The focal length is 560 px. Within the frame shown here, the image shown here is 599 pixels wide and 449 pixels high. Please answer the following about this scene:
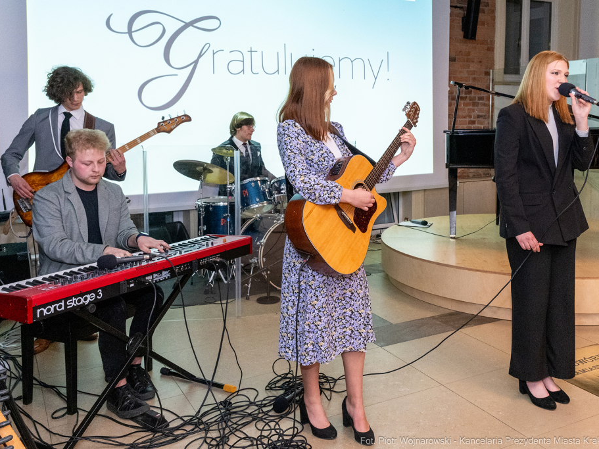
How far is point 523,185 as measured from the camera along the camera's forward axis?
250cm

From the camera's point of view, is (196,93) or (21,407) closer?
(21,407)

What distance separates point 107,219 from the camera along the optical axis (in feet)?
8.87

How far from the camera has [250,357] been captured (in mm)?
3155

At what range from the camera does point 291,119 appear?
2187 mm

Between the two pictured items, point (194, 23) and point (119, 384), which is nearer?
point (119, 384)

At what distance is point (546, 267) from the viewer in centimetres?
247

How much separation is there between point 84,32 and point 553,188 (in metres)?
3.65

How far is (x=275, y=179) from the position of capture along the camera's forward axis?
4.26 metres

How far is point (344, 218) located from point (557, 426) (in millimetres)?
1261

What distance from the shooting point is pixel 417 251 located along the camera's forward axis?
434 cm

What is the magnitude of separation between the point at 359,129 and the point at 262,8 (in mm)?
1599

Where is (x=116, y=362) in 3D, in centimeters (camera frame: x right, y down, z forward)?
(-85, 64, 258)

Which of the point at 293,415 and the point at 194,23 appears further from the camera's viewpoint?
the point at 194,23

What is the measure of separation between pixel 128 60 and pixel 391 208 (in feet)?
11.9

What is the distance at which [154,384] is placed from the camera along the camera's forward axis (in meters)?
2.85

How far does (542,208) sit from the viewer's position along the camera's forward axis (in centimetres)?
246

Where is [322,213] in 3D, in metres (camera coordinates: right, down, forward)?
(0.09, -0.04, 2.13)

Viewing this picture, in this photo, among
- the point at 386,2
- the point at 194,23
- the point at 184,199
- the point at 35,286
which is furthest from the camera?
the point at 386,2

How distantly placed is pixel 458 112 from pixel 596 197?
6.38 feet

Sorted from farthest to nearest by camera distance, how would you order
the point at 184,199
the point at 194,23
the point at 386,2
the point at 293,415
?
the point at 386,2, the point at 194,23, the point at 184,199, the point at 293,415

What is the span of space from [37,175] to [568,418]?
10.7 ft

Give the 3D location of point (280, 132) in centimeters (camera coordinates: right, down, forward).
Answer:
(-8, -36, 219)
